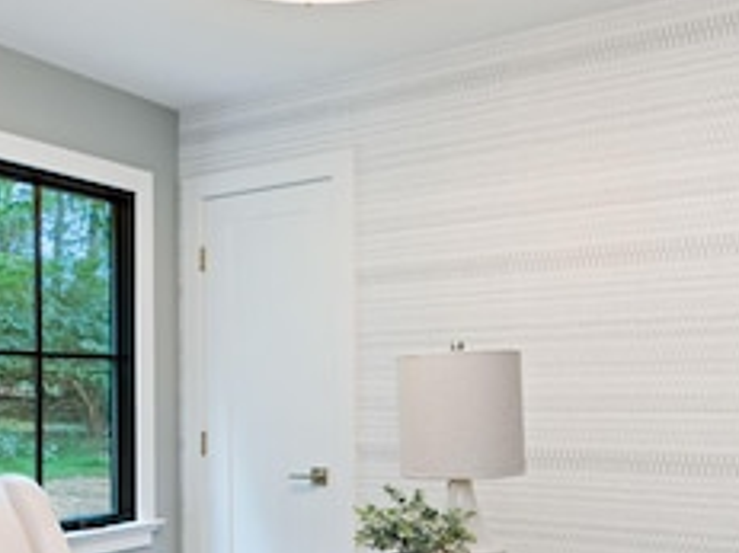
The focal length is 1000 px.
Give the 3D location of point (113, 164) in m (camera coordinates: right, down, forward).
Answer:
(-0.99, -0.43, 3.79)

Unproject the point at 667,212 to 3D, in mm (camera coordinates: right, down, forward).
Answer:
(881, -180, 3233)

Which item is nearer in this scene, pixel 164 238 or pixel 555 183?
pixel 555 183

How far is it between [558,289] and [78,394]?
1.76m

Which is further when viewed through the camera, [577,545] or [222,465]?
[222,465]

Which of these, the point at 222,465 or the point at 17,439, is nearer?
the point at 17,439

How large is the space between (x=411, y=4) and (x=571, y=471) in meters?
1.55

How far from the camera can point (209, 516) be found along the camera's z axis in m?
3.97

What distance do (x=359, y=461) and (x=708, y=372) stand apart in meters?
1.23

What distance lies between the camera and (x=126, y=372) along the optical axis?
3.84m

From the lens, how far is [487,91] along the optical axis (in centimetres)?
354

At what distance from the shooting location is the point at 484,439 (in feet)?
7.05

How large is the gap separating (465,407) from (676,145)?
1.47 meters

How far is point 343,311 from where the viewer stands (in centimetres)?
375

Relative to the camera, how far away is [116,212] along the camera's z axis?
3.90 meters

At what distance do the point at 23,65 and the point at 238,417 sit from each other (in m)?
1.56

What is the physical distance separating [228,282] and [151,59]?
0.94m

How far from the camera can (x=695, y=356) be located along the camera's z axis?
3.15 metres

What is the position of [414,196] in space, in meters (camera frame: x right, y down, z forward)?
(0.14, -0.27, 3.64)

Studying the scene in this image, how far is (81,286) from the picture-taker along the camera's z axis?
3685mm

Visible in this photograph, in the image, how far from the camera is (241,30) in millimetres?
3314
